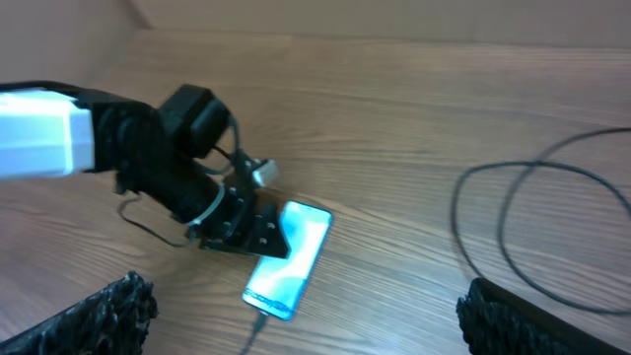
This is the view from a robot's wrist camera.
(1) lateral delta fingertips to the phone near (279, 279)
1: 4.7cm left 2: 4.7cm right
Solution: 1
(2) please estimate depth for the phone near (279, 279)
1: 144.6cm 2: 79.1cm 3: 23.6cm 4: 43.2cm
Solution: 4
